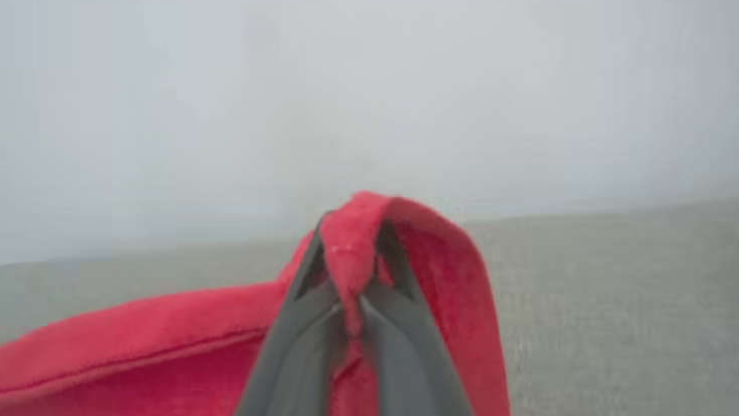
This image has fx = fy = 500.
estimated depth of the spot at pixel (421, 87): 20.3 inches
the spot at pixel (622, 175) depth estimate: 20.7 inches
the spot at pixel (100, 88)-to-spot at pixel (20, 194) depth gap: 4.3 inches
